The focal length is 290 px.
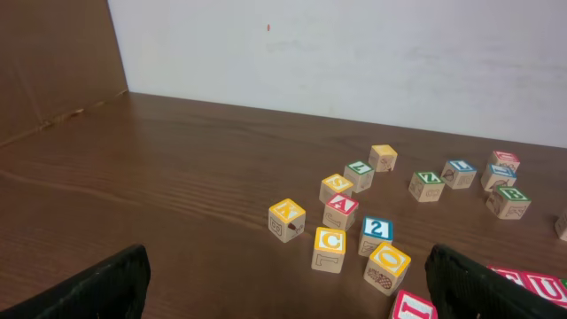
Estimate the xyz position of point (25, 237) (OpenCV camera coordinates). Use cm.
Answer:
(-27.6, 8.3, 30.2)

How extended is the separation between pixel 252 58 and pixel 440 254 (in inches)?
22.62

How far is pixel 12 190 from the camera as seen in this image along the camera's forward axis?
1.198 feet

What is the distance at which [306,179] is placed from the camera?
1.367 feet

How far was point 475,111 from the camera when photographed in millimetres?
552

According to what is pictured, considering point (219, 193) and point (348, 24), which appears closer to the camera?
point (219, 193)

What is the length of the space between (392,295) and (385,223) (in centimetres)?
7.0

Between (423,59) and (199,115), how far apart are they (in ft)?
1.469

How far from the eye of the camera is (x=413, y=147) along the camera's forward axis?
0.519m

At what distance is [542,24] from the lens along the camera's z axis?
18.23 inches

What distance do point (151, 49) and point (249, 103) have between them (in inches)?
9.72

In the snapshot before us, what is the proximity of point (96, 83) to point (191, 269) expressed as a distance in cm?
52.7

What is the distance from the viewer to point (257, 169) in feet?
1.423

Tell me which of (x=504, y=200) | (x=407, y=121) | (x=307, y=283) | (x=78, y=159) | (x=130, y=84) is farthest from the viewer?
(x=130, y=84)

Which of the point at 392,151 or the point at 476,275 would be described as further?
the point at 392,151

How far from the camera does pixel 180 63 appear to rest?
63.8cm

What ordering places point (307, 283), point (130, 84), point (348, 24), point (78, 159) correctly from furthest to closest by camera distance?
point (130, 84) → point (348, 24) → point (78, 159) → point (307, 283)

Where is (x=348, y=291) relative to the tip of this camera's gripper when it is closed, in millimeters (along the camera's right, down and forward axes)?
(60, 89, 172)

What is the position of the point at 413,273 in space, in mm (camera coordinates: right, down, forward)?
(128, 114, 287)

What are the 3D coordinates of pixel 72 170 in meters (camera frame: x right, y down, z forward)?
(-0.306, 0.015, 0.409)

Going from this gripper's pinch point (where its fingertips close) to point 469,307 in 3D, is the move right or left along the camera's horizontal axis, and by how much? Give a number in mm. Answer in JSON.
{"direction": "right", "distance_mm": 46}

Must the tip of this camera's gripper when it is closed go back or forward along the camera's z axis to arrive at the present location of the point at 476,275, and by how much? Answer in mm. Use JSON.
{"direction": "back", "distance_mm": 24}

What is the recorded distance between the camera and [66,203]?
1.150 feet

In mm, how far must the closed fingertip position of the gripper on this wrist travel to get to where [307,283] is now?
197

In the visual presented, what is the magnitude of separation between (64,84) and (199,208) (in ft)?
1.374

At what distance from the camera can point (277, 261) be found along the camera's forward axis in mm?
292

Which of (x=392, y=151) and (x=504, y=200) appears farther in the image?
(x=392, y=151)
